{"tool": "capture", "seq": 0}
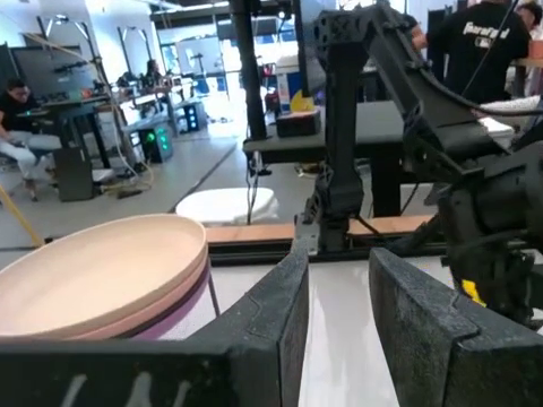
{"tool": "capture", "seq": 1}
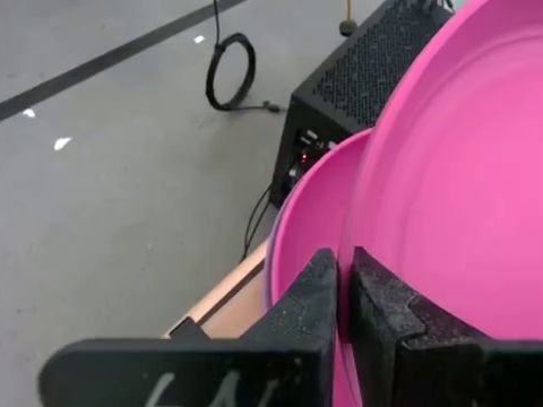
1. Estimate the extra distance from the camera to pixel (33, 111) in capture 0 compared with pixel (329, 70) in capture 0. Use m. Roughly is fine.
The extra depth of pixel (33, 111) in capture 0 over pixel (329, 70) in capture 0 is 3.0m.
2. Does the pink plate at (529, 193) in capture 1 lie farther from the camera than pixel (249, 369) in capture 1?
Yes.
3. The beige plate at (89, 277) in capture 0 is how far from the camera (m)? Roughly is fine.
From where the picture was taken, the beige plate at (89, 277) in capture 0 is about 0.4m away.
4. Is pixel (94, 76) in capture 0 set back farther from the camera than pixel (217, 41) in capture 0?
No.
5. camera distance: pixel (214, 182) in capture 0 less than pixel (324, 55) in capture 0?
No.
